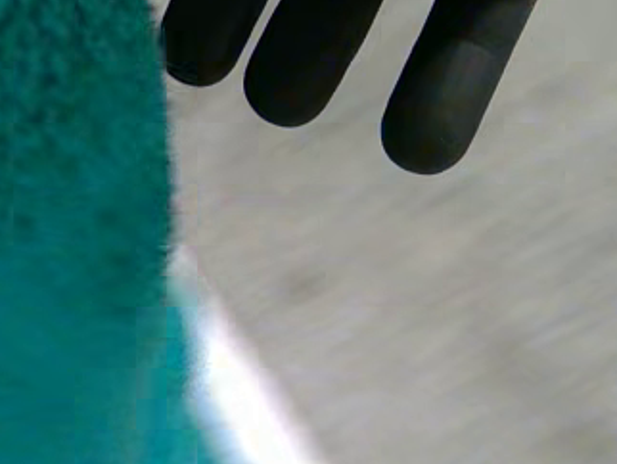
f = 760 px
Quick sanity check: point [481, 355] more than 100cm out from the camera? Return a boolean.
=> false
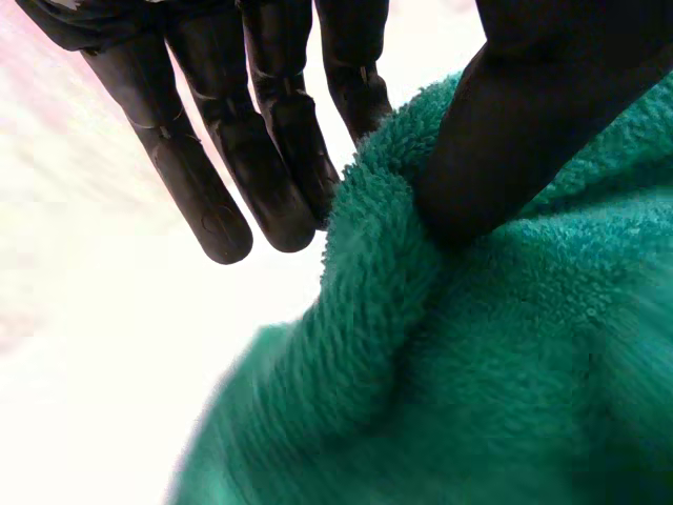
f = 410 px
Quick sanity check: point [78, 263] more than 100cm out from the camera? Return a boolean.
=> false
